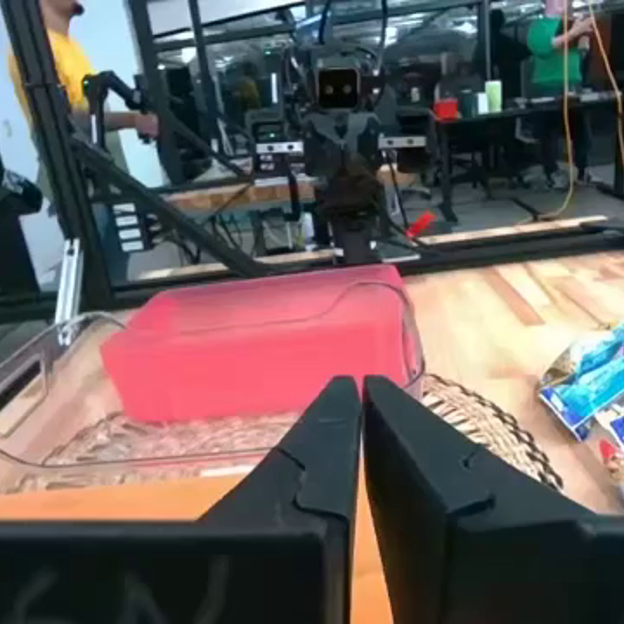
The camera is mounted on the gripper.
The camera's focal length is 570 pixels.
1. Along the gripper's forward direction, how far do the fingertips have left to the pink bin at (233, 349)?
29.2 centimetres
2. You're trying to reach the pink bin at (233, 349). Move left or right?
left
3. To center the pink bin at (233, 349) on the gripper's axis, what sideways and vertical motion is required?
7.3 centimetres left, 12.3 centimetres down
